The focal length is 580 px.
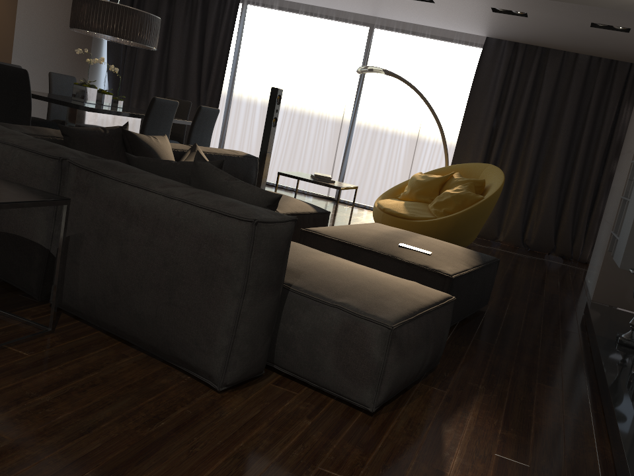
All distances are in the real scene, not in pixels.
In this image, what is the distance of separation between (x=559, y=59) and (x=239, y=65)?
440cm

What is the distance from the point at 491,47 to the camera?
7.12 m

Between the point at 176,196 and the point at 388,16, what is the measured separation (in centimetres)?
570

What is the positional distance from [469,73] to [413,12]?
1384 mm

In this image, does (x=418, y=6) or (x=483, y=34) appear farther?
(x=483, y=34)

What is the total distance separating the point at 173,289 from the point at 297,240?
6.87 feet

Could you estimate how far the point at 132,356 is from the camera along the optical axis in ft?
7.91

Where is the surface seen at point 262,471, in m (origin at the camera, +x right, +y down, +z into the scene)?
(-0.16, 0.71, 1.80)

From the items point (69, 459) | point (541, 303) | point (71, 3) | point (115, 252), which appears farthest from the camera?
point (71, 3)

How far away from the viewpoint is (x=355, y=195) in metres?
5.32

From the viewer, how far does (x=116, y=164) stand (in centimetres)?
260

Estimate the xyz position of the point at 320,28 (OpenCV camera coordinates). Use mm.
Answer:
(62, -2909, 8078)

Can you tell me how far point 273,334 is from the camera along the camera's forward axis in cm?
242

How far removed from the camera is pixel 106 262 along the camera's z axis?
2.43 meters

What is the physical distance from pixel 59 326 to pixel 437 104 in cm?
617

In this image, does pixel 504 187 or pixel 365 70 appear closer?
pixel 365 70

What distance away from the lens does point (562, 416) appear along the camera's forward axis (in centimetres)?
255

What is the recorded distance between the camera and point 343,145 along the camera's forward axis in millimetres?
8240

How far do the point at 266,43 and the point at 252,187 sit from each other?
631 centimetres

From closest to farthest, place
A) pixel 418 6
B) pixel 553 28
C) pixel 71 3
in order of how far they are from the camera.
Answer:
pixel 553 28
pixel 418 6
pixel 71 3

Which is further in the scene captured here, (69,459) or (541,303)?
(541,303)

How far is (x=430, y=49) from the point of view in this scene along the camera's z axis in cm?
768

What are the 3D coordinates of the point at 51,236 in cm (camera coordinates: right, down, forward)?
(-117, -1, 271)
